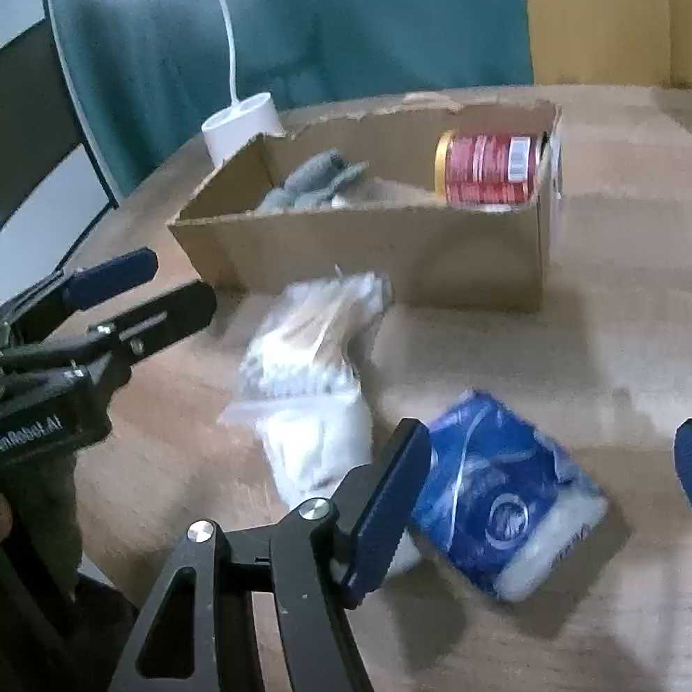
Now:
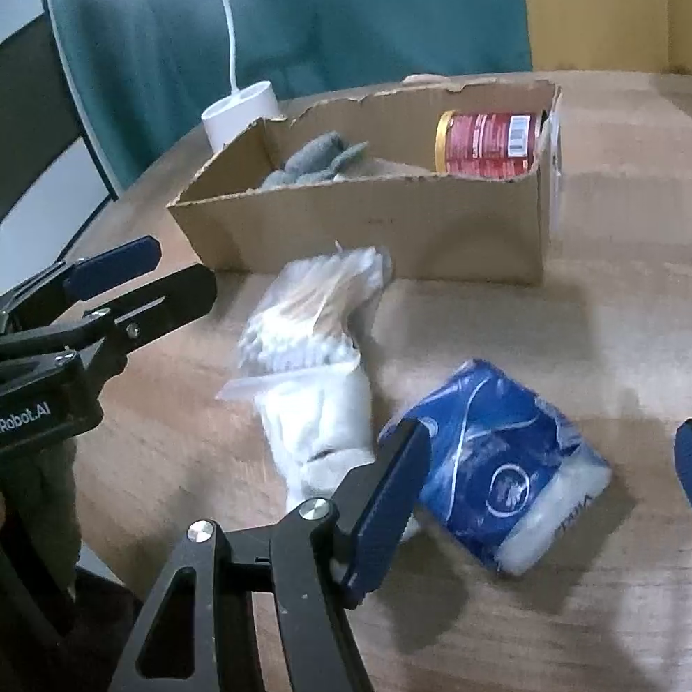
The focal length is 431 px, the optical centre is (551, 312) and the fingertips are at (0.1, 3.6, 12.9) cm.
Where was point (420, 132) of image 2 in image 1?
[419, 152]
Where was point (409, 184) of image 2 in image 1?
[409, 213]
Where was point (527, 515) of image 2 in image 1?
[525, 546]
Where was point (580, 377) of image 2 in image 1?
[578, 406]
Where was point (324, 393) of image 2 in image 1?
[325, 423]
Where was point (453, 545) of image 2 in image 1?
[453, 573]
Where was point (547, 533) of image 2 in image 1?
[545, 563]
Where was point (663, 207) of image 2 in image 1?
[663, 230]
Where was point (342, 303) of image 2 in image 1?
[343, 330]
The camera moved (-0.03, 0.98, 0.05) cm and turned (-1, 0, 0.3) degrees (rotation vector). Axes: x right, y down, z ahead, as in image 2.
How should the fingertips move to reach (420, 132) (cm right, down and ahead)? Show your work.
In image 1: (419, 152)
Lens distortion: too large to triangulate
Depth by eye: about 27.8 cm
Right of the camera: about -9.4 cm
Down from the camera: about -12.9 cm
Offset = (right, down, depth) - fingertips = (-9.4, -12.9, 27.8) - (0.1, 3.6, 12.9) = (-9.5, -16.5, 14.9) cm
Between the fingers? no
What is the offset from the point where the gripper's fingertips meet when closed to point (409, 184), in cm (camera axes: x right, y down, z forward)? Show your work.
In image 1: (409, 213)
Lens distortion: too large to triangulate
Depth by eye: about 17.4 cm
Right of the camera: about -6.1 cm
Down from the camera: about -5.6 cm
Offset = (right, down, depth) - fingertips = (-6.1, -5.6, 17.4) - (0.1, 3.6, 12.9) = (-6.2, -9.2, 4.5) cm
Between the fingers? no
